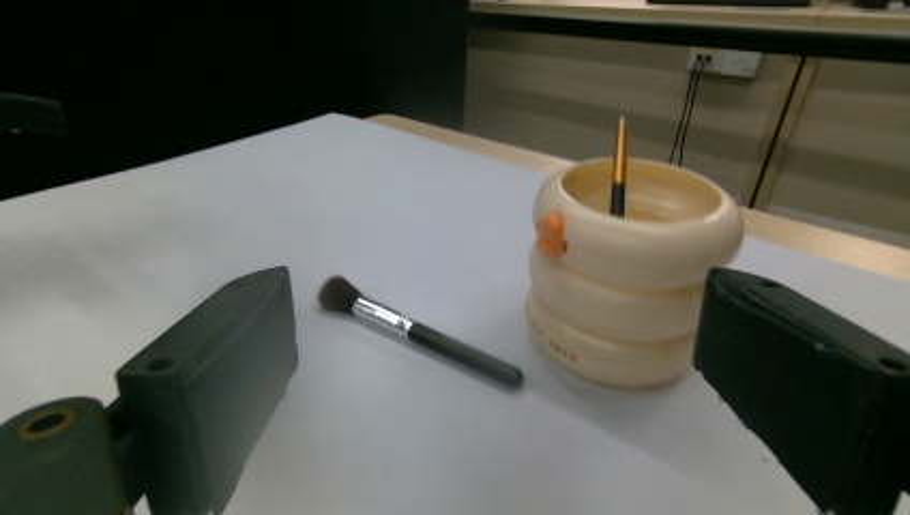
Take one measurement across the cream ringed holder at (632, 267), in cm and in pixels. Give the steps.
Actual size ≈ 12.5 cm
Opposite edges: (575, 371), (662, 164)
Apparent size = √((662 − 575)² + (371 − 164)²) = 225 px
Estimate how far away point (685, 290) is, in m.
0.217
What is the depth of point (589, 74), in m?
1.499
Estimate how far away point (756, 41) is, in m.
0.884
